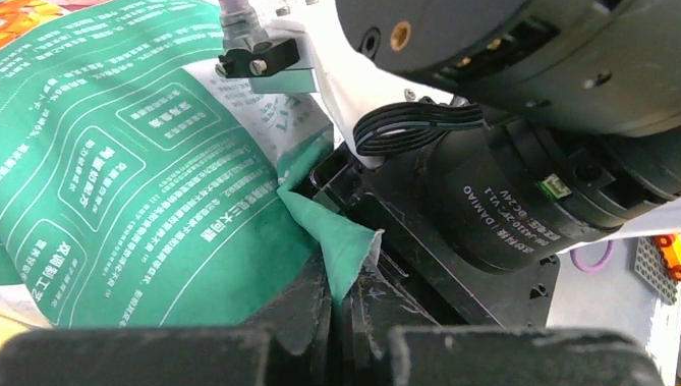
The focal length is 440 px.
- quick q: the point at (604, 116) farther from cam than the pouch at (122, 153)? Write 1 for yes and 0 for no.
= 0
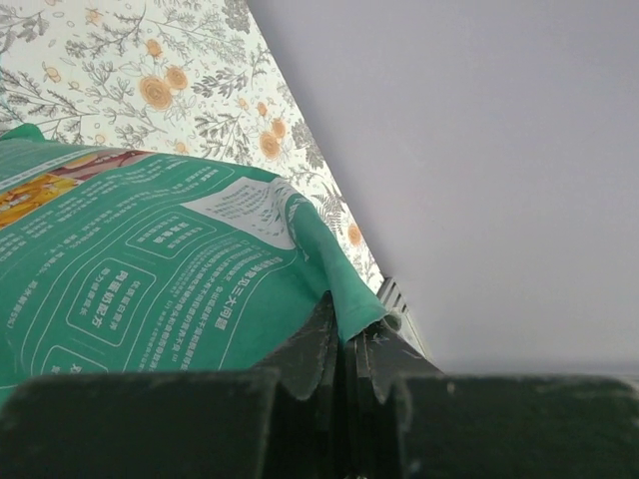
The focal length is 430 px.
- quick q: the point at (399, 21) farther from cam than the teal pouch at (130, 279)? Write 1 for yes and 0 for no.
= 1
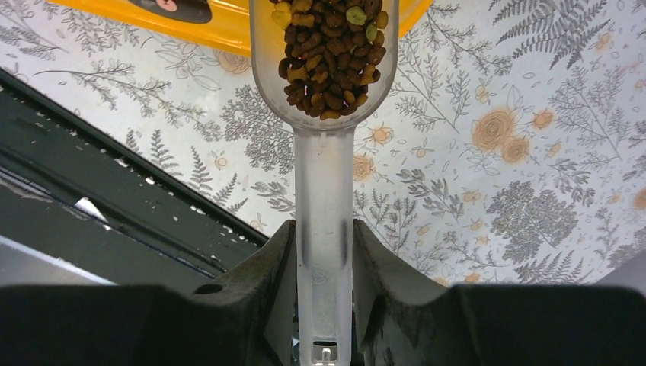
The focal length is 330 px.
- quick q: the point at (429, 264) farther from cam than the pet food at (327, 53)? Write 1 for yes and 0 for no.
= 1
